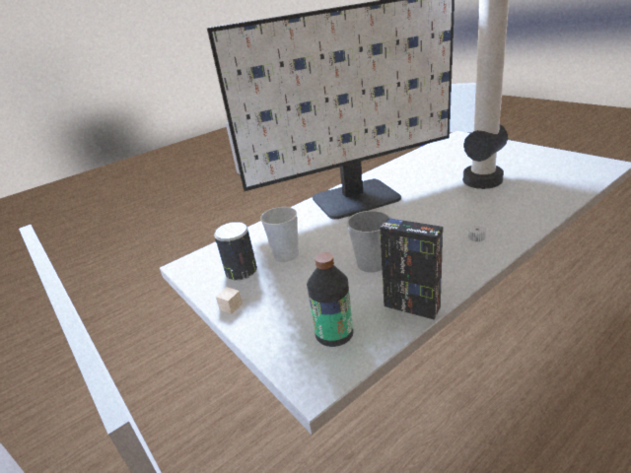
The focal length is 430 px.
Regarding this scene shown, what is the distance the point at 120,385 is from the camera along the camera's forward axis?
1930 millimetres

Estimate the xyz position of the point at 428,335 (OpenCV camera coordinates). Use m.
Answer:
(0.200, 0.176, 0.762)

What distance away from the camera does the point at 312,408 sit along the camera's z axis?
0.642 meters

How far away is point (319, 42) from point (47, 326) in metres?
2.234

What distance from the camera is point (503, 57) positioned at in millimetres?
1038

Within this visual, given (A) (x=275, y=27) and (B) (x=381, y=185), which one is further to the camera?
(B) (x=381, y=185)

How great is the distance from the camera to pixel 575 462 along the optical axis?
1401 millimetres

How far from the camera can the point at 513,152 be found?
1.378 metres

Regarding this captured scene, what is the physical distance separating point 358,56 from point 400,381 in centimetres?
128.2

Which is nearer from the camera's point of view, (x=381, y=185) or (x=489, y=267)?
(x=489, y=267)

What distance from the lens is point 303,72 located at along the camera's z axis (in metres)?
1.012

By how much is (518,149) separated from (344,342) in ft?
3.293

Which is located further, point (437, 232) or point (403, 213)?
point (403, 213)

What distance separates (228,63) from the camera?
0.946 m

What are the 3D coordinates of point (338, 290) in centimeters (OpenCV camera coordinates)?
(3.7, 8.6, 69.0)

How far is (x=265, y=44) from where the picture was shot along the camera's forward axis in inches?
37.66

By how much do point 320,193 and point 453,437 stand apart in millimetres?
1000
